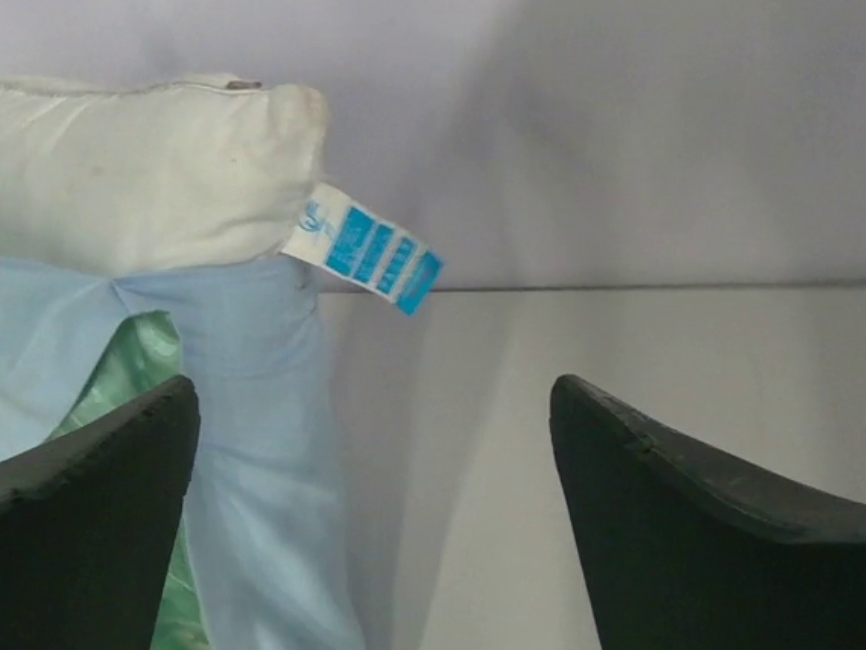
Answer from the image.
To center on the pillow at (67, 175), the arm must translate left.
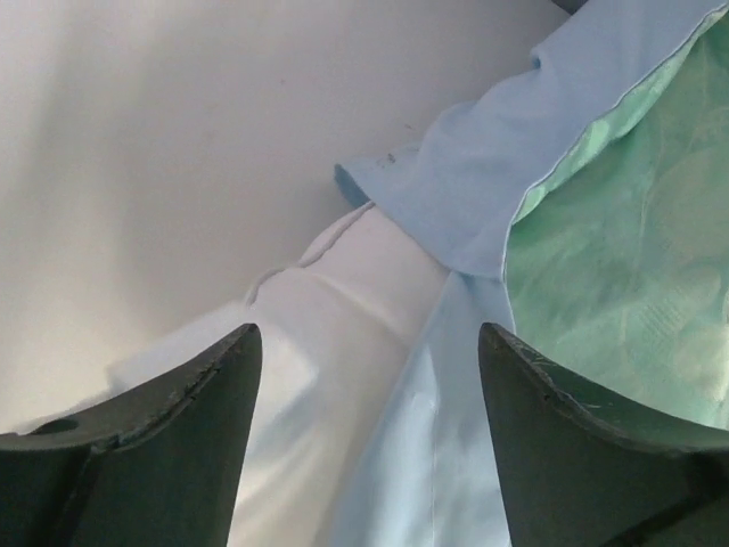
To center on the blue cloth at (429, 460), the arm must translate right.
